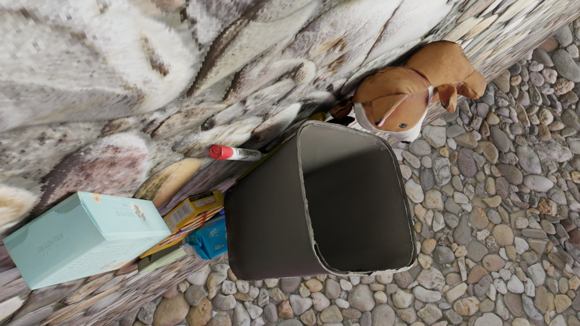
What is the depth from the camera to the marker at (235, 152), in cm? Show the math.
Opposite edges: (209, 152), (262, 155)
Actual size parallel to the image plane ~ 6.6 cm
Size in pixels = sqrt((262 - 209)**2 + (155 - 152)**2) = 53 px
Focal length ~ 420 px
Distance = focal length * actual size / size in pixels = 420 * 6.6 / 53 = 52.3 cm
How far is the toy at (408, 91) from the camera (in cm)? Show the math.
Opposite edges: (336, 118), (453, 41)
Actual size parallel to the image plane ~ 20.1 cm
Size in pixels = sqrt((453 - 336)**2 + (118 - 41)**2) = 140 px
Distance = focal length * actual size / size in pixels = 420 * 20.1 / 140 = 60.3 cm
